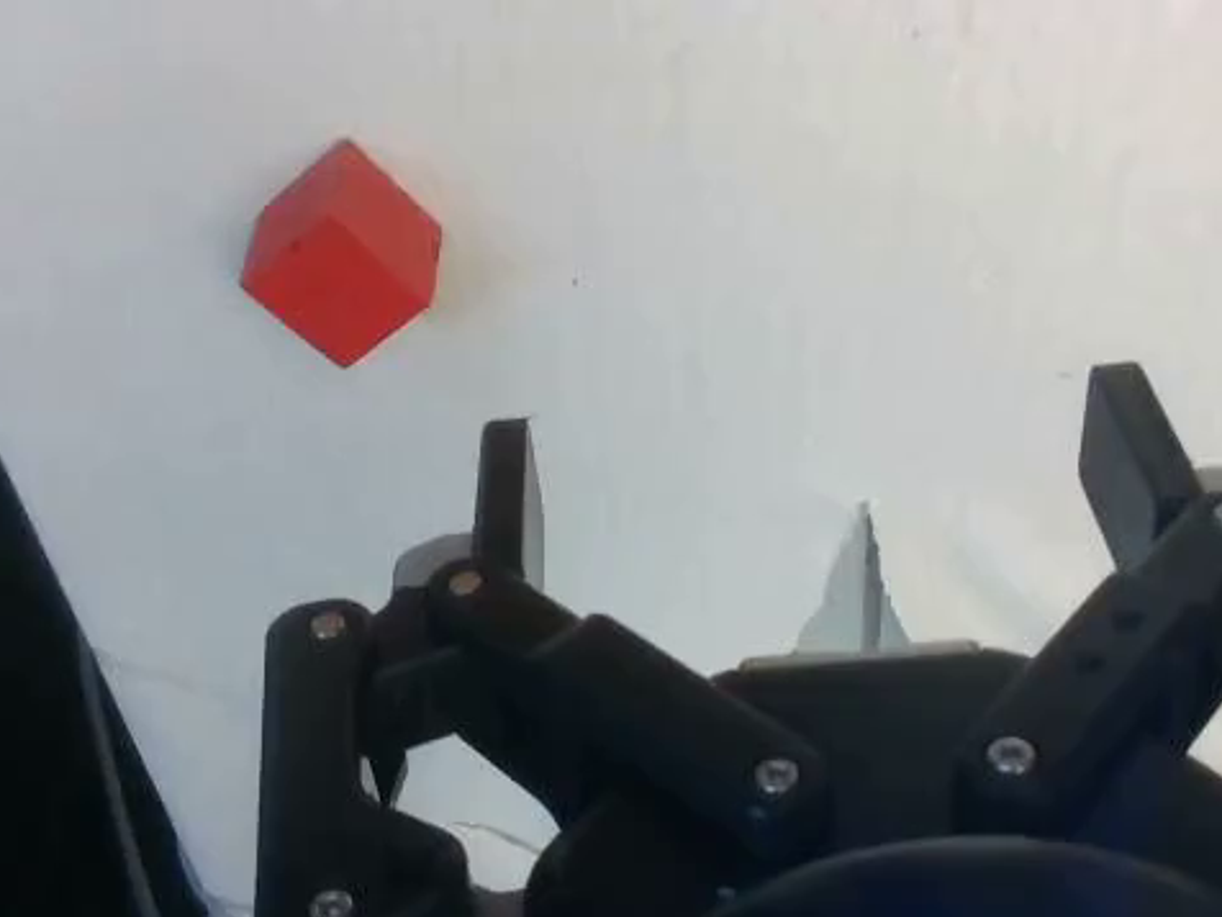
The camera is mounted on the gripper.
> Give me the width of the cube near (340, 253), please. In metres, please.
about 0.070m
